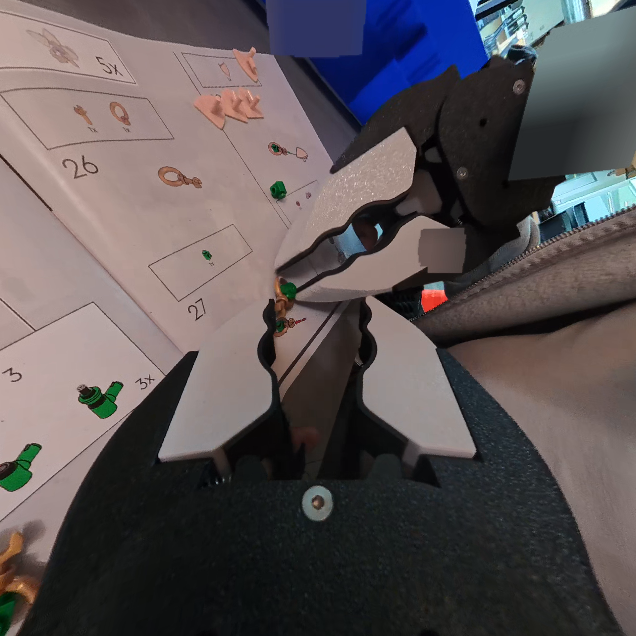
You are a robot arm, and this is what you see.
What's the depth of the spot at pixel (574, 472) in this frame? 6.1 in
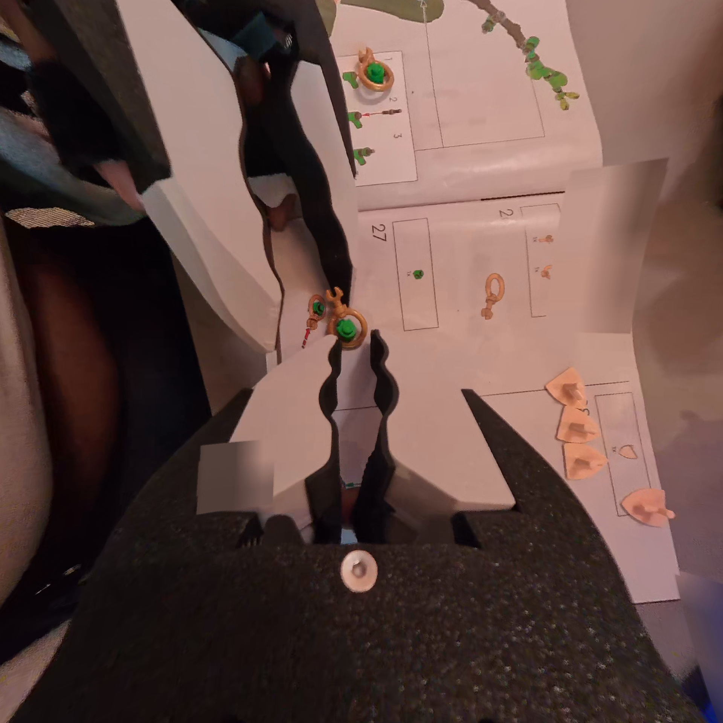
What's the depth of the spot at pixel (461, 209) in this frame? 6.1 in
